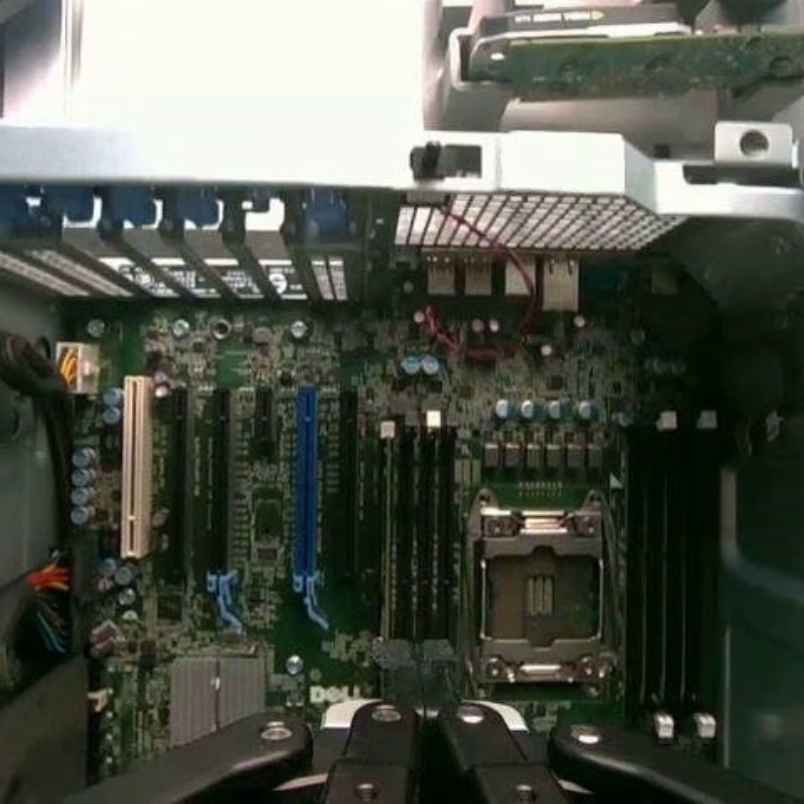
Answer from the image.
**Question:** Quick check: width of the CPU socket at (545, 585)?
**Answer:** It's about 6.8 cm across.

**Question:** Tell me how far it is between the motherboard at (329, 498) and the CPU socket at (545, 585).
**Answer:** Straight line: 11.6 cm.

